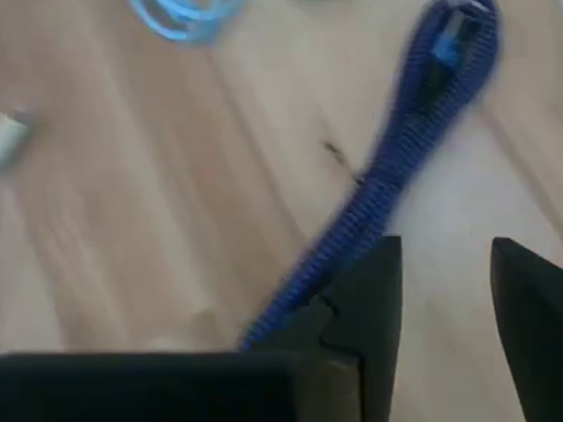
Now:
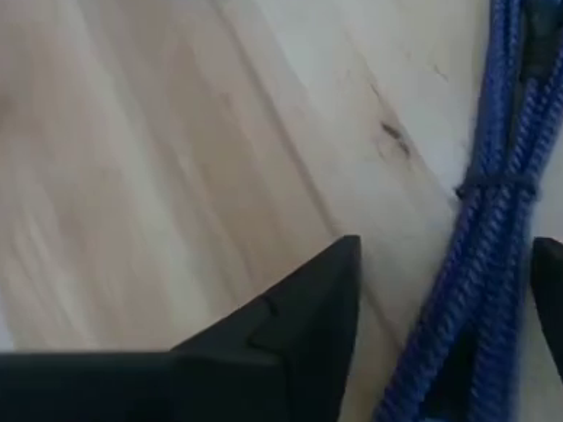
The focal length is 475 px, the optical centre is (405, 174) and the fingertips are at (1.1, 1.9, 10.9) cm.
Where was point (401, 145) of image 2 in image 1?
[337, 158]
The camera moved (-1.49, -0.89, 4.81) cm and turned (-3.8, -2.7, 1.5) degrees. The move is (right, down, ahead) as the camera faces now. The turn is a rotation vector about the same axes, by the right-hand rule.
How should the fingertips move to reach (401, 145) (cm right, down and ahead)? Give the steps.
Same point in image 1: (337, 158)
Lens distortion: small
With the camera's turn undone = (337, 158) rotated by (3.8, 2.7, -1.5) degrees = (359, 128)
Parallax in x = 359 - 401 = -42 px
Pixels from centre = 359 - 405 = -46 px
Depth = (focal length * move right - pixels from centre * move ahead) / parallax = (475 * (-1.49) - (-46) * 4.81) / (-42) = (-707.75 - (-221.26)) / (-42) = -486.49 / (-42) = 11.6 cm
Right of the camera = (x - centre x) * depth / focal length = (401 - 405) * 11.6 / 475 = -0.1 cm
Down from the camera = (y - centre y) * depth / focal length = (145 - 174) * 11.6 / 475 = -0.7 cm
From the fingertips = (right, down, depth) - fingertips = (-0.1, -0.7, 11.6) - (1.1, 1.9, 10.9) = (-1.2, -2.6, 0.7) cm
Between the fingers? no
